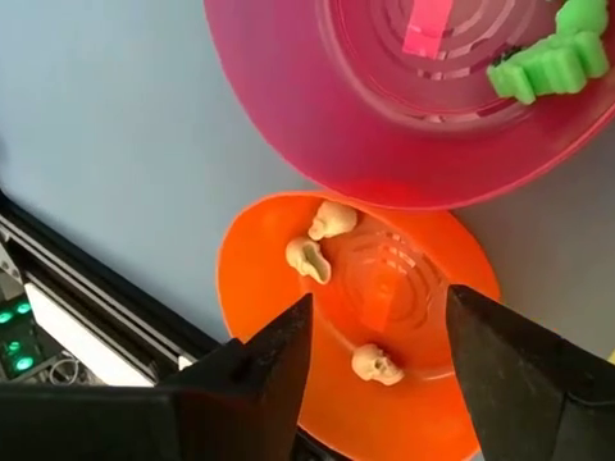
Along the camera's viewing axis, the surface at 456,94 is 13.2 cm out.
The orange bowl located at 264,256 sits 18.5 cm from the camera.
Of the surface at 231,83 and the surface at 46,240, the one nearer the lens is the surface at 231,83.
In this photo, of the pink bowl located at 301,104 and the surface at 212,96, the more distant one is the surface at 212,96.
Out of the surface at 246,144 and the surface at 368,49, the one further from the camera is the surface at 246,144.
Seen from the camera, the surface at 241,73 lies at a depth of 13.1 cm.
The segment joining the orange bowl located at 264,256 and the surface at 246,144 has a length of 5.7 cm.
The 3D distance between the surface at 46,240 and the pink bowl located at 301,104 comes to 33.4 cm.
